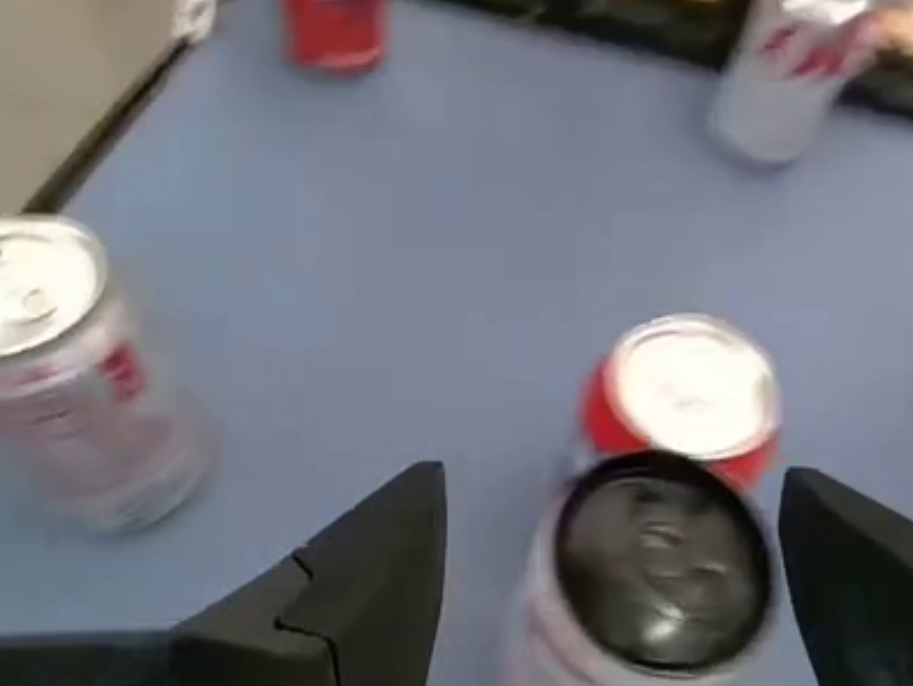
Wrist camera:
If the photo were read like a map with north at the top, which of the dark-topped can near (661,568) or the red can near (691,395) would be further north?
the red can
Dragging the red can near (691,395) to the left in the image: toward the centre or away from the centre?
toward the centre
